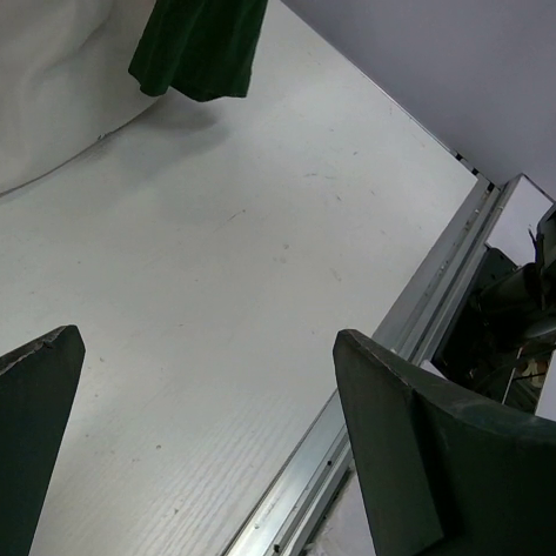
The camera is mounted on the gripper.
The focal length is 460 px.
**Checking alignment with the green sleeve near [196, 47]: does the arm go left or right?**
left

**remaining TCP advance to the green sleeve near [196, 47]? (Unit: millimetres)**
roughly 275 mm

